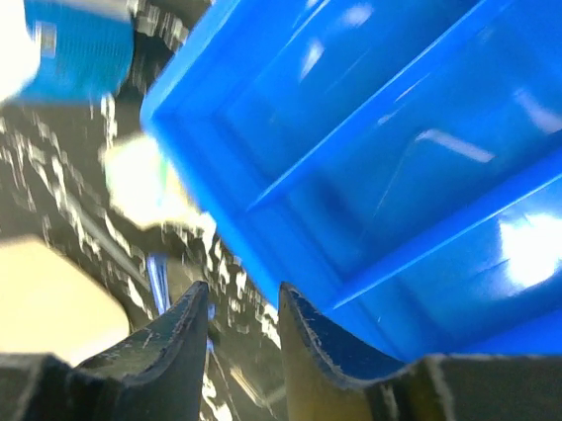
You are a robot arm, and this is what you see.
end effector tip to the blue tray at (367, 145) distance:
6 in
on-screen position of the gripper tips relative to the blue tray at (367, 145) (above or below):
below
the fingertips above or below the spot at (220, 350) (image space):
above
